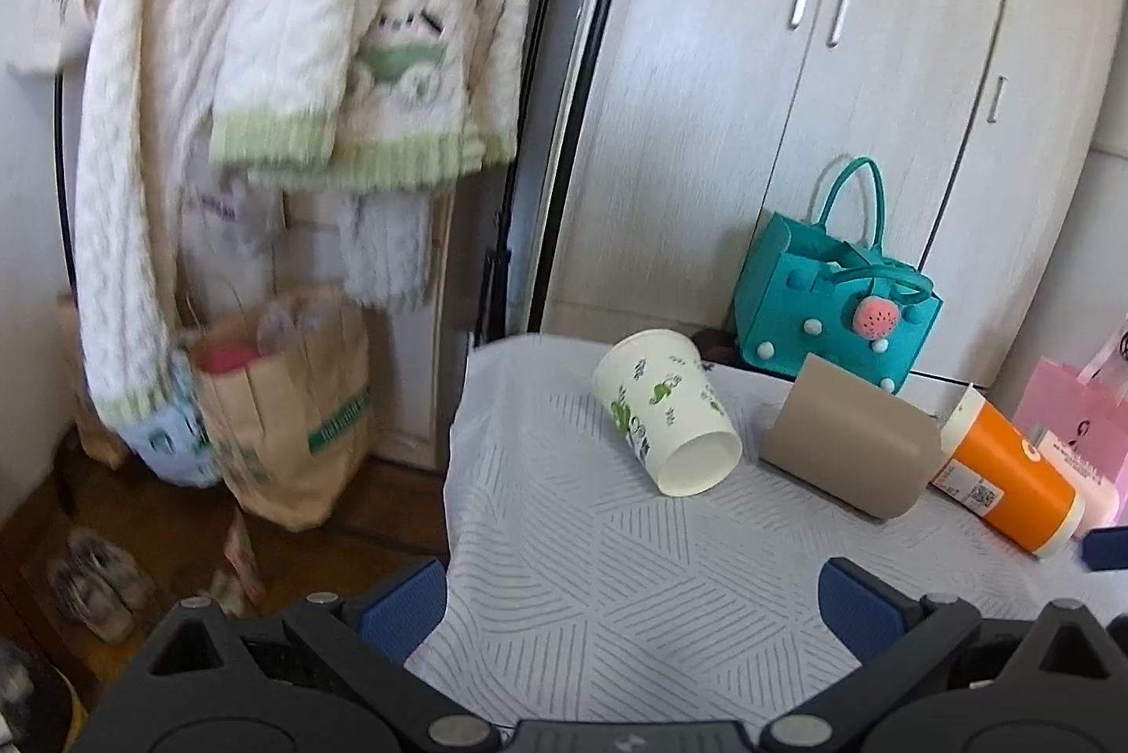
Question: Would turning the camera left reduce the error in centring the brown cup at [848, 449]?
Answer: no

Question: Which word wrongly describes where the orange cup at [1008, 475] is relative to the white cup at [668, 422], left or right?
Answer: left

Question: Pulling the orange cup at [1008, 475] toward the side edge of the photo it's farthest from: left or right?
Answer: left

